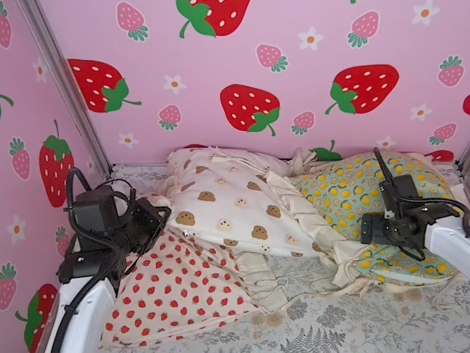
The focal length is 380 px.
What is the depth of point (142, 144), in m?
1.221
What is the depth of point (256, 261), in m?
1.004
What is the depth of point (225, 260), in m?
0.979
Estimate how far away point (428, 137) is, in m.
1.218
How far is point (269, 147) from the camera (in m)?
1.238
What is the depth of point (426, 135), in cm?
120.6
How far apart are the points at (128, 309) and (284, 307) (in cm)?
36.6
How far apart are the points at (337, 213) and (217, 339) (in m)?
0.413
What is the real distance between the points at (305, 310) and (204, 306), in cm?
24.8
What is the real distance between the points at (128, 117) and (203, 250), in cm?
49.3
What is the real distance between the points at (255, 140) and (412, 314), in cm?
67.7
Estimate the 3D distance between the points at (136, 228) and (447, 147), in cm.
101.4
